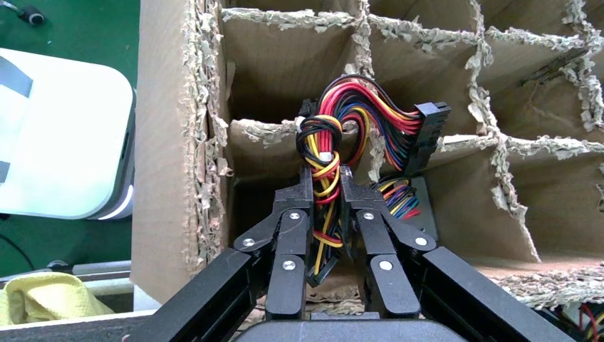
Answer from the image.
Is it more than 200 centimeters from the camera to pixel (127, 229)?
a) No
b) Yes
a)

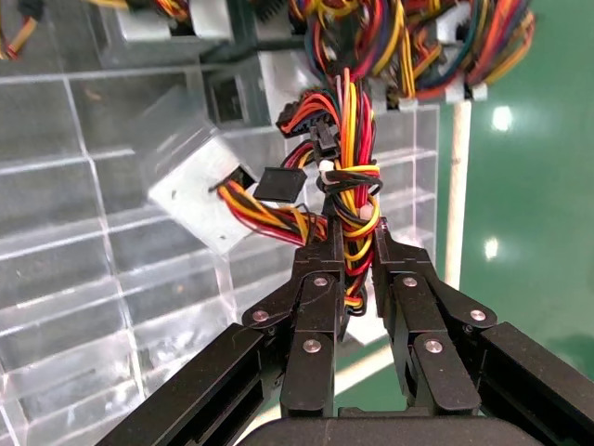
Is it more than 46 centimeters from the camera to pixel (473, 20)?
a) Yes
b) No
b)

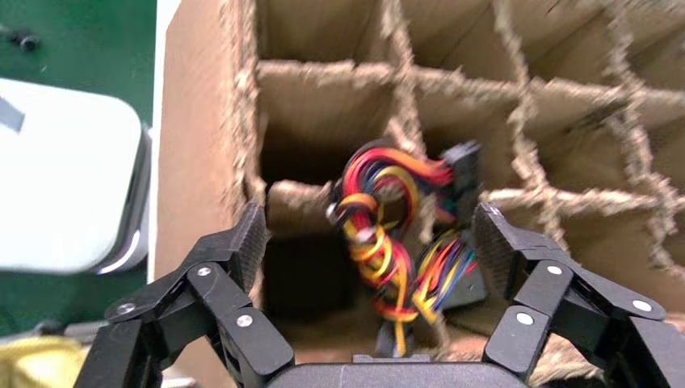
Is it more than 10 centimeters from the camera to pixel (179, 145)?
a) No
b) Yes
b)

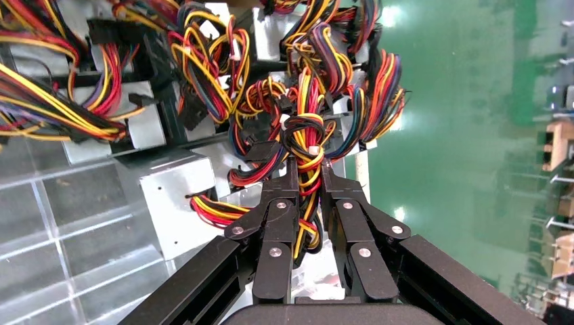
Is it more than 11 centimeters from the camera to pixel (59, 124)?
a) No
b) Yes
b)

